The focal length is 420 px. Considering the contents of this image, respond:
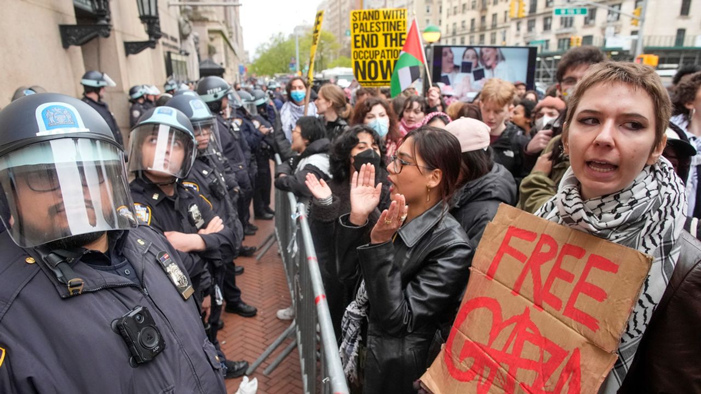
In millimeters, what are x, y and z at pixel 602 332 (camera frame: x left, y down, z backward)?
(-699, 376, -1159)

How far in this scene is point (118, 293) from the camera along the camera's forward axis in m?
1.33

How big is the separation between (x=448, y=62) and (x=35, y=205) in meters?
10.0

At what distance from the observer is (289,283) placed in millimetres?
4551

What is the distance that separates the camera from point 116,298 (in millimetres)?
1318

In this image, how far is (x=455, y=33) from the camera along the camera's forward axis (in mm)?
72312

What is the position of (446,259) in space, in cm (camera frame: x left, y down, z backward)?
(-41, 27, -181)

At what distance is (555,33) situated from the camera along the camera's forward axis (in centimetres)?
5281

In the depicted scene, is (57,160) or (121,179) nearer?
(57,160)

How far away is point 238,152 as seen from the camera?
5.38m

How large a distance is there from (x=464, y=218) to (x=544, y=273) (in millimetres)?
1120

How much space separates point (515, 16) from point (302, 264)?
54.4m

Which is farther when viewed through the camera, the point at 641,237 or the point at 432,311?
the point at 432,311

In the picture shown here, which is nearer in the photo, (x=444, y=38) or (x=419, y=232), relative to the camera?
(x=419, y=232)

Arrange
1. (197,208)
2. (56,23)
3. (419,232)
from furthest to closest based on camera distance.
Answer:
(56,23) → (197,208) → (419,232)

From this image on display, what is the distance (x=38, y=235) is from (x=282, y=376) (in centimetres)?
283

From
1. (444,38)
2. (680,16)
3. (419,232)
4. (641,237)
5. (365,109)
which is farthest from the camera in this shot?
(444,38)

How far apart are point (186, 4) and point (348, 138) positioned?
10875mm

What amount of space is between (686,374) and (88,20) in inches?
392

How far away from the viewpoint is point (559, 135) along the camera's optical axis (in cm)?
257

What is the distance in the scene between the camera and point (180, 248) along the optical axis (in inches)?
97.5

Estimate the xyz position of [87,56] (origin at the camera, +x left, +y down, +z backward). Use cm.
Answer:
(505, -270, -802)

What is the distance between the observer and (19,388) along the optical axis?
106cm
